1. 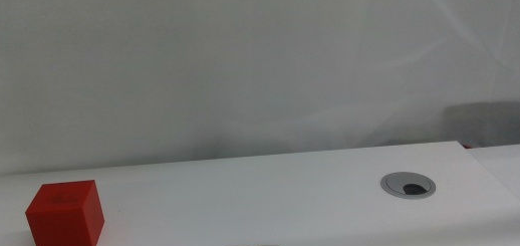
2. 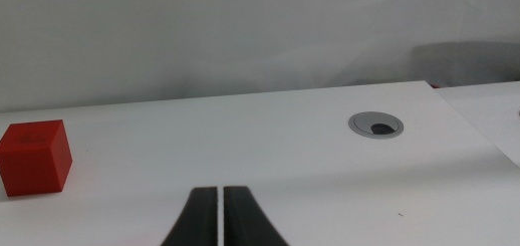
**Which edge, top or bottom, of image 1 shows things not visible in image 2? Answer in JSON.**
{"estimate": "top"}

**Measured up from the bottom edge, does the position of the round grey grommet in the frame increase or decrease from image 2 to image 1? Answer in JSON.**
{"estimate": "decrease"}

